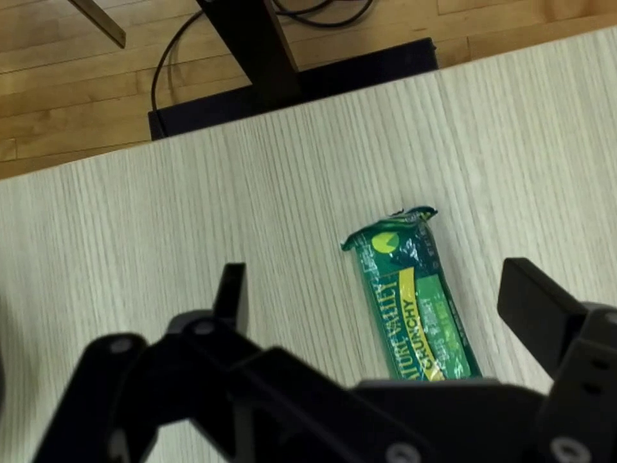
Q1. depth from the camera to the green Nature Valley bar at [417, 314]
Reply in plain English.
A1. The distance between the lens and the green Nature Valley bar at [417, 314] is 24.2cm.

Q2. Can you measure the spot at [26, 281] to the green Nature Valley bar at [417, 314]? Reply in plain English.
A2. The 3D distance between the spot at [26, 281] and the green Nature Valley bar at [417, 314] comes to 24.4cm.

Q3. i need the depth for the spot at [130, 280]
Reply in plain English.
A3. Measured from the camera, the spot at [130, 280] is 28.9cm away.

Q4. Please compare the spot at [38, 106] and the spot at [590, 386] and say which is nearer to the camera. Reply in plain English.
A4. The nearer to the camera, of the spot at [38, 106] and the spot at [590, 386], is the spot at [590, 386].

